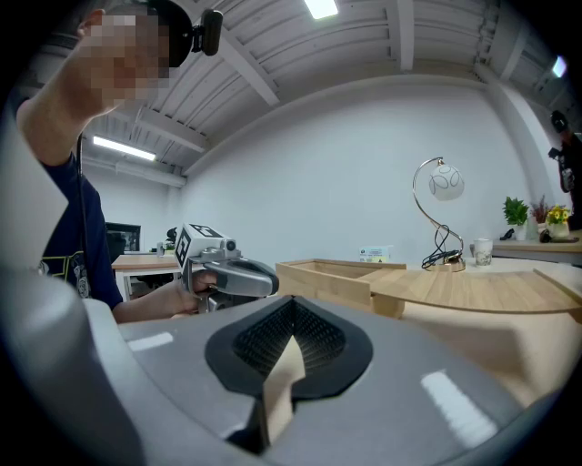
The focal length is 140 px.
**What is the depth value of the spot at <288, 233>, in millimeters? Format: JSON**
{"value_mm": 1218}

**What is the depth value of the spot at <222, 223>, in millimeters? Format: JSON**
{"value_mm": 1729}

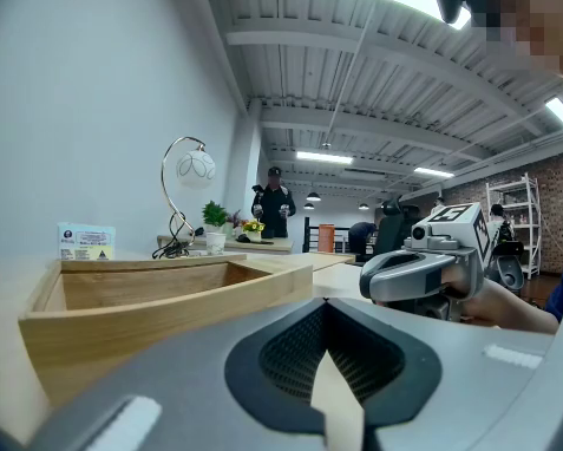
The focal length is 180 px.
**What is the depth value of the spot at <425, 131>, in millimeters? Format: JSON**
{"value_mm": 2184}

**What is the depth value of the spot at <311, 118>, in millimeters? Format: JSON**
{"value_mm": 2475}

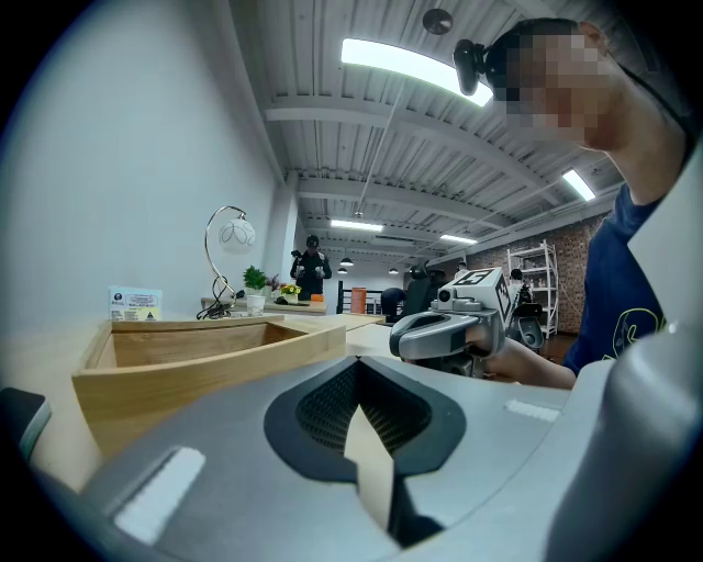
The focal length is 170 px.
**What is the depth value of the spot at <278, 192>, in millimeters? Format: JSON**
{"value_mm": 2316}

**What is the depth value of the spot at <457, 200>, in millimeters? Format: JSON**
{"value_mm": 2778}

